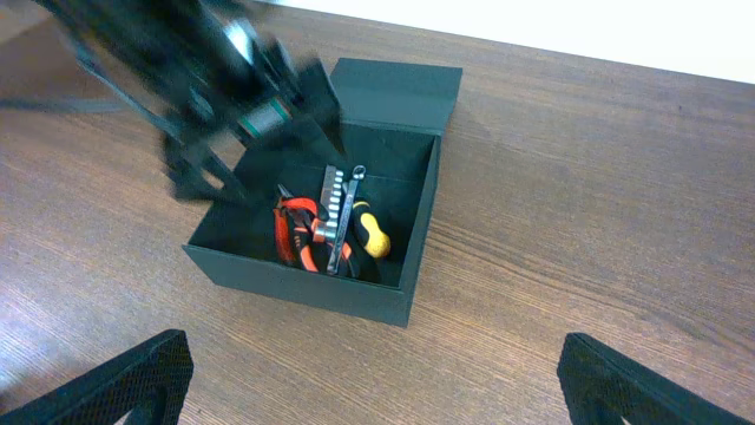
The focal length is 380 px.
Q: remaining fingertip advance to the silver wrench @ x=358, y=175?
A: 35.0 centimetres.
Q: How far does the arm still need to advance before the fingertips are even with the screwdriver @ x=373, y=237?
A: 26.8 centimetres.
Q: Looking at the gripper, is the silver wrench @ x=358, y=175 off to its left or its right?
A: Left.
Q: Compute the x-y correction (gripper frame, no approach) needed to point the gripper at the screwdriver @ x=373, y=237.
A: 0.3 centimetres left / 11.4 centimetres down.
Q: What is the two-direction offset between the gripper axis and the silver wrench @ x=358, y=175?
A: 2.1 centimetres left / 7.6 centimetres down.
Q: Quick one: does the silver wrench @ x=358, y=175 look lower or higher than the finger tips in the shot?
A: Higher.
